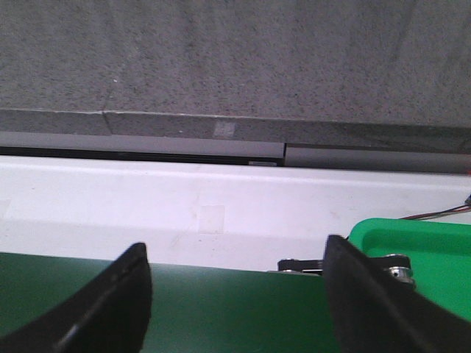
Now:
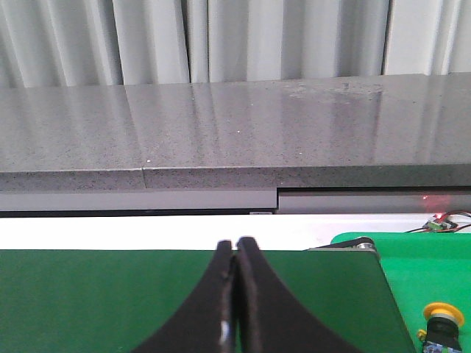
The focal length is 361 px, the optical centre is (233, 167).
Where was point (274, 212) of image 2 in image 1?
[279, 163]
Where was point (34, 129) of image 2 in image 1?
out of view
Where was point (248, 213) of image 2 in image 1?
[246, 163]
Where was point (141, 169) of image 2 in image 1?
[101, 113]
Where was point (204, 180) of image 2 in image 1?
[189, 130]
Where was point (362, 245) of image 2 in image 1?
[396, 270]
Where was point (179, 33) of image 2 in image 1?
out of view
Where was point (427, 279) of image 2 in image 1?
[462, 288]
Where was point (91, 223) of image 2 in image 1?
[49, 171]
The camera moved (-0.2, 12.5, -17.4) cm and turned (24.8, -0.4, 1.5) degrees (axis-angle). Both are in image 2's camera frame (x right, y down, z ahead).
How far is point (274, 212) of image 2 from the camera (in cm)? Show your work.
Match in image 1: (279, 163)
Lens distortion: small
Without the rotation = (279, 163) rotated by (-24.8, 0.4, -1.5) degrees = (288, 328)
Parallax in y = 328 − 212 = 116 px
Pixels from centre = 328 − 167 = 161 px
Depth = (focal length × move down − pixels from centre × move ahead) / parallax = (361 × 12.5 − 161 × (-17.4)) / 116 = (4512.5 − (-2801.4)) / 116 = 7313.9 / 116 = 63.1 cm
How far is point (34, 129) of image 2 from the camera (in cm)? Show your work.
Match in image 1: out of view, so can't triangulate
Depth ≈ 81.1 cm
